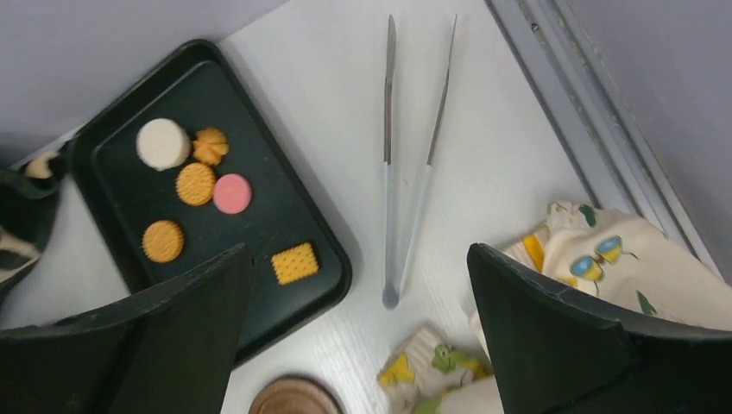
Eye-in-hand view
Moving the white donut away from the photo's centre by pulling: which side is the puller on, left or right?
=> Left
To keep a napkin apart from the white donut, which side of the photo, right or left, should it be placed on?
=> Right
